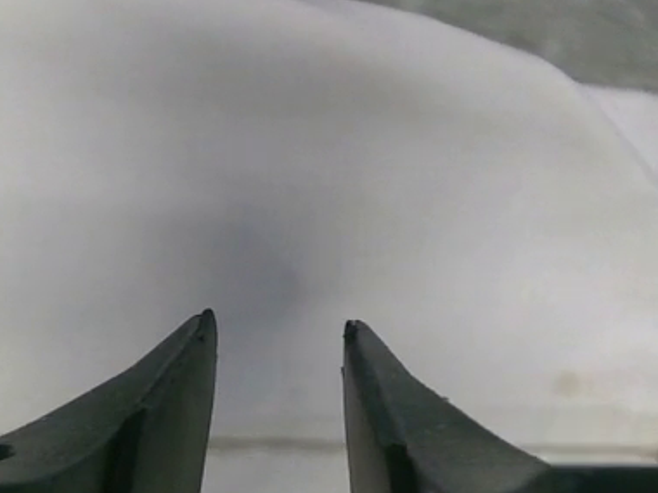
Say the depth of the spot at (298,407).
about 8.6 inches

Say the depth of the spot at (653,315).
about 10.9 inches

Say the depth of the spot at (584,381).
about 10.7 inches

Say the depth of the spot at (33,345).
about 7.0 inches

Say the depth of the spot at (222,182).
about 7.4 inches

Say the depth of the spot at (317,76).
about 7.5 inches

